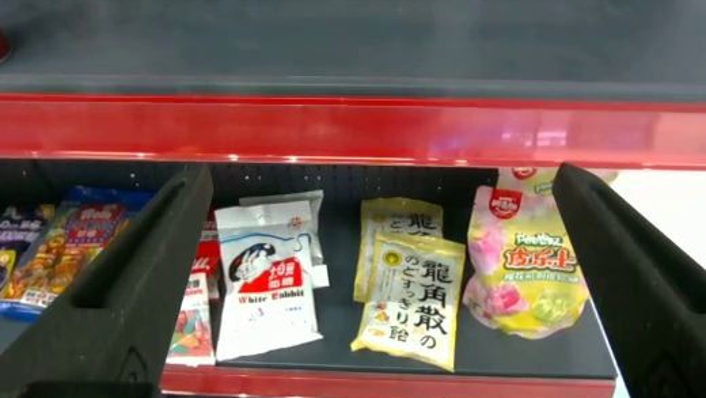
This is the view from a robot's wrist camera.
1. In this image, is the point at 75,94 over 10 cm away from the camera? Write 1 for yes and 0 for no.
1
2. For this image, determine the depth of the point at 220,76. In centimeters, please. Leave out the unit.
26.5
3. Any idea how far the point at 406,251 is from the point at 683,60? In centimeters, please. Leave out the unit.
43.9
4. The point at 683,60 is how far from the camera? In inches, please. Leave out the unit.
10.9
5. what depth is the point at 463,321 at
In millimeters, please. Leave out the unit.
624
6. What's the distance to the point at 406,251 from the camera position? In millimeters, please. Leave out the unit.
666
